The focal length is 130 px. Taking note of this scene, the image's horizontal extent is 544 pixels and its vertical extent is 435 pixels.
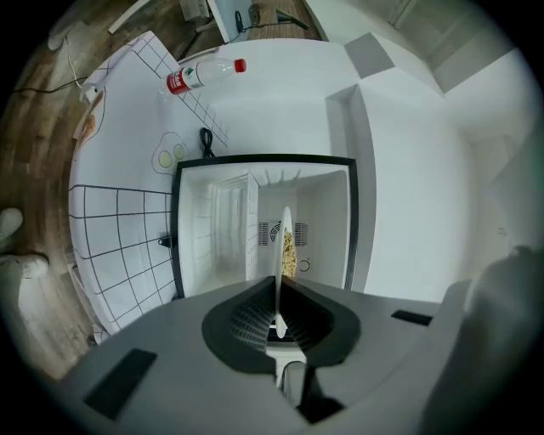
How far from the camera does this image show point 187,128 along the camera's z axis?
1.040ft

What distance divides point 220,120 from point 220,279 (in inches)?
27.96

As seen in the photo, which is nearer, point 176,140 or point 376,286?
point 176,140

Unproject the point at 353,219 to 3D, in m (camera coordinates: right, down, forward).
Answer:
(0.175, 0.008, 0.256)

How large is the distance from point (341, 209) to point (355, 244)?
86 millimetres

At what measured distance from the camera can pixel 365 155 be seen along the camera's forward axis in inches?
19.62

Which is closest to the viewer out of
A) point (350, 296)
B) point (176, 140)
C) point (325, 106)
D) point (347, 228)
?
point (350, 296)

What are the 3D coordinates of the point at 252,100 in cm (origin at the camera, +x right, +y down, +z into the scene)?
(-11.9, -66.6, 58.7)

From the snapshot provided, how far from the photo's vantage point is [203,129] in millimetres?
387

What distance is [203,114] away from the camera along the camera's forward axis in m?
0.376

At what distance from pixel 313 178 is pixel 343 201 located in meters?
0.106

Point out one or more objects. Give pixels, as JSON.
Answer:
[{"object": "thin plate", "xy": [285, 225]}, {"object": "food", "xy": [289, 251]}]

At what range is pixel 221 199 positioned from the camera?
1.517 feet

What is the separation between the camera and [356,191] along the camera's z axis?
0.256 metres

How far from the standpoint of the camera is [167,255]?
28.1cm

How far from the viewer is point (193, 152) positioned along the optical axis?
0.370 meters

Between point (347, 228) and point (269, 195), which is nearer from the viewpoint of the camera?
point (347, 228)

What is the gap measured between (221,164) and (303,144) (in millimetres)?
482
